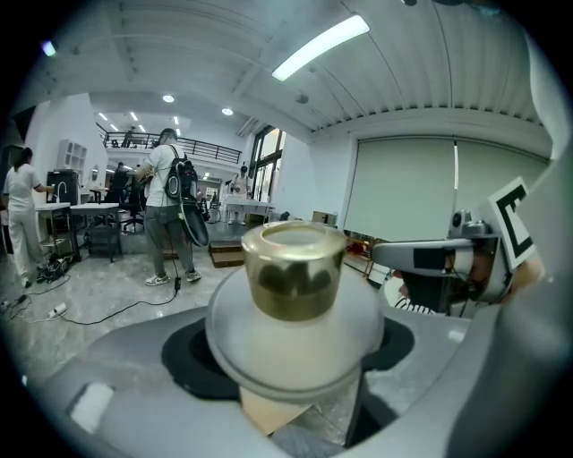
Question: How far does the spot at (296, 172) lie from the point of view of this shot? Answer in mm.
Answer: Somewhere near 3139 mm.

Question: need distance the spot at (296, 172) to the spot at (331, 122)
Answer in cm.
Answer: Estimated: 136.9 cm.

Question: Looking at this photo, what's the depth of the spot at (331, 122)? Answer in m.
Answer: I'd estimate 2.155 m.

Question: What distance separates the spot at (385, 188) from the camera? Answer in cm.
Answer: That's 186.2 cm.

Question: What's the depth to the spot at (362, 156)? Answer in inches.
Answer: Roughly 83.1 in from the viewpoint.

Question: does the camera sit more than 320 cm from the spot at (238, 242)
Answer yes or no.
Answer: no

